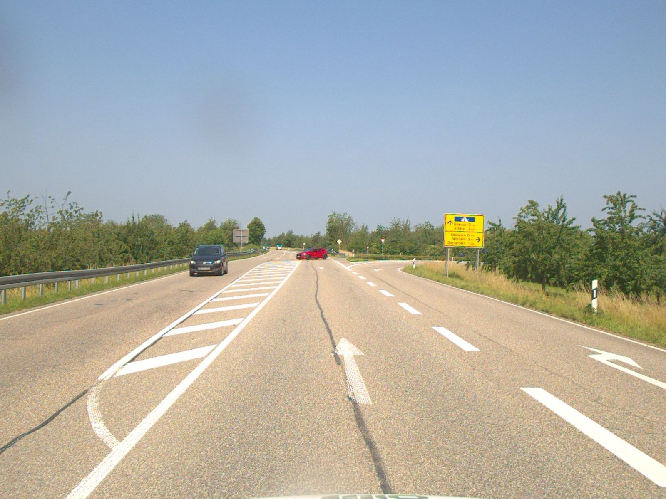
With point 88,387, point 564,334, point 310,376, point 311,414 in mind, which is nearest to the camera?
point 311,414

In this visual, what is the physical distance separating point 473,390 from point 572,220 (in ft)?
142

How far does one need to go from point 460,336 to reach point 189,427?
306 inches

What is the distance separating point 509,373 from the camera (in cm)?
890

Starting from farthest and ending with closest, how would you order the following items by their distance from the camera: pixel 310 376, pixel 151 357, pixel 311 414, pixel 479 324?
1. pixel 479 324
2. pixel 151 357
3. pixel 310 376
4. pixel 311 414

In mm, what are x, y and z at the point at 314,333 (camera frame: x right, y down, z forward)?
(-345, 1509, 12629)

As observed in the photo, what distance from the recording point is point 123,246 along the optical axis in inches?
1973

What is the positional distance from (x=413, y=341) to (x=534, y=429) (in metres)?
5.72

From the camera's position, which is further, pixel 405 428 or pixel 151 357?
pixel 151 357

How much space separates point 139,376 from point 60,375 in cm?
98

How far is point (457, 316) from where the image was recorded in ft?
55.8

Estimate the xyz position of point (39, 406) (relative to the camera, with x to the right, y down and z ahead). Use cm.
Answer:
(-296, 150, 680)

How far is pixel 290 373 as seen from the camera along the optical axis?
8555mm

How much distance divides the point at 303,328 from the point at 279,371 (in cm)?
470

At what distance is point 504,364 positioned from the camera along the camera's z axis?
9605mm

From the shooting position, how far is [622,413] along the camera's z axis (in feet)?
22.0

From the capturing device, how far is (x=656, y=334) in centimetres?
1355

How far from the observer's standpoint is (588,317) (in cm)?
1636

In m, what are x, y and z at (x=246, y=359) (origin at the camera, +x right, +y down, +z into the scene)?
(-1.25, 1.50, 9.68)

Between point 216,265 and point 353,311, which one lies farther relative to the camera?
point 216,265

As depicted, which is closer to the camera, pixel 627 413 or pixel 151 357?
pixel 627 413

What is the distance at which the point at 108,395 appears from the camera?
7.19 meters

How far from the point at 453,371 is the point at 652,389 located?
240 cm
